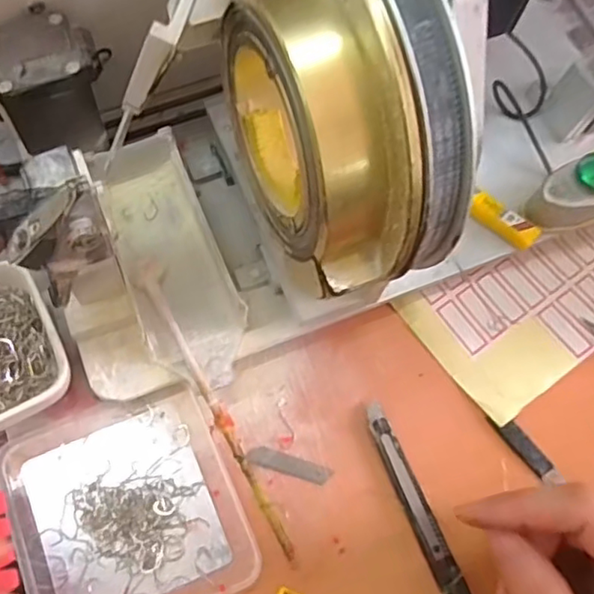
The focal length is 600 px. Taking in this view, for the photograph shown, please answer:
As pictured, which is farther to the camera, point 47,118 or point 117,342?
point 117,342

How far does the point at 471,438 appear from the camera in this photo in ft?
1.06

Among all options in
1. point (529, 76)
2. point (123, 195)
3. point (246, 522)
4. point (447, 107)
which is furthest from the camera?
point (529, 76)

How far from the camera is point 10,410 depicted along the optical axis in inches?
11.33

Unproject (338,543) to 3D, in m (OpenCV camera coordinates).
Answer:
(0.019, 0.120, 0.300)

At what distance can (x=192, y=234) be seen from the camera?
32.7cm

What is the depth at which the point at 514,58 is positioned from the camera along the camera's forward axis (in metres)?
0.38

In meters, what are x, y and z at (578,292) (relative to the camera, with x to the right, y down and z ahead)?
(0.155, -0.003, 0.361)

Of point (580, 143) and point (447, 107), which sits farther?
point (580, 143)

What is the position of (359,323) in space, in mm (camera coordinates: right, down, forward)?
(33, 15, 341)

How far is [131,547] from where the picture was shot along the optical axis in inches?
11.06

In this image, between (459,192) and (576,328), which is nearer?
(459,192)

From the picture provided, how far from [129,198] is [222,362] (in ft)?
0.36

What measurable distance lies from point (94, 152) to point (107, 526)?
0.621 feet

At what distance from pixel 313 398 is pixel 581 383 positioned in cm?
14.2

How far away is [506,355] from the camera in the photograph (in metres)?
0.34

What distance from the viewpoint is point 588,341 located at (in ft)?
1.15

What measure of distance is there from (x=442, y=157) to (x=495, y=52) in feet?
0.84

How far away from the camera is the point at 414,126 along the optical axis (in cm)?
16.2

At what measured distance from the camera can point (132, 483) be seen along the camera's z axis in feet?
0.96

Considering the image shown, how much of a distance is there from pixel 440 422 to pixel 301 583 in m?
0.11

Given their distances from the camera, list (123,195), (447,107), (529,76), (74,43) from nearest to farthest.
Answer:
(447,107) < (74,43) < (123,195) < (529,76)

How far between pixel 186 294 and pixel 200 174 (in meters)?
0.07
